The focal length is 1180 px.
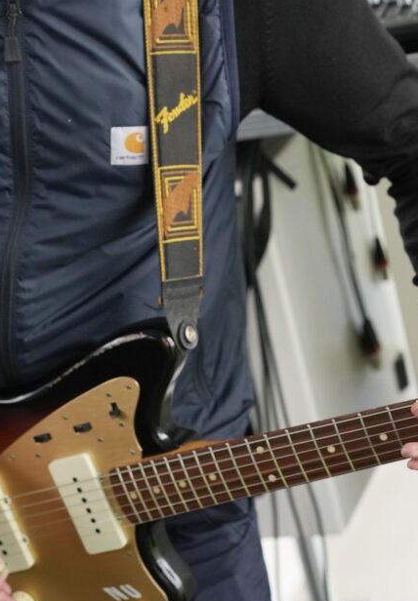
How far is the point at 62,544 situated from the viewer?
1381 mm

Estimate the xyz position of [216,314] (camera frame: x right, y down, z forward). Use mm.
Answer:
(9, 17, 1415)

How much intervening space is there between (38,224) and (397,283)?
2.15 ft

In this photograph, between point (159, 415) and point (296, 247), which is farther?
point (296, 247)

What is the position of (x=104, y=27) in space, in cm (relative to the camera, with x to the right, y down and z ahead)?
(-11, -29, 124)

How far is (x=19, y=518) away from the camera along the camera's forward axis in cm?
140

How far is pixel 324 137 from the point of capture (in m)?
1.32

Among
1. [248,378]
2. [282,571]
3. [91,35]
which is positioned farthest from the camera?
[282,571]

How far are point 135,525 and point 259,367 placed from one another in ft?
2.54

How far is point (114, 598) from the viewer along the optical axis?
1345mm

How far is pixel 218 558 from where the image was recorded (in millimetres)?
1369

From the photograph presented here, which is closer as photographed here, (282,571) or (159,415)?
(159,415)

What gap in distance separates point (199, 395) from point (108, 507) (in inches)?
6.7

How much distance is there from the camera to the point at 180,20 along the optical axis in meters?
1.25

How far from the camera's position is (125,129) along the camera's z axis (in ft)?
4.18

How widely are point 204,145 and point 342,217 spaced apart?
982mm

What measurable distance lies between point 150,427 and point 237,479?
0.38ft

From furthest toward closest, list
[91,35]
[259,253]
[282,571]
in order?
[282,571], [259,253], [91,35]

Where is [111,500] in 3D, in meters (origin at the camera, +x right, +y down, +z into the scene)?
(-0.11, 0.22, 1.33)

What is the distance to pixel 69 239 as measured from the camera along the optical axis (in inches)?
50.9

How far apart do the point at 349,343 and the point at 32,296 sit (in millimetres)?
1021

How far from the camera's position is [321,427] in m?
1.20

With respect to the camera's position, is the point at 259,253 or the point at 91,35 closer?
the point at 91,35
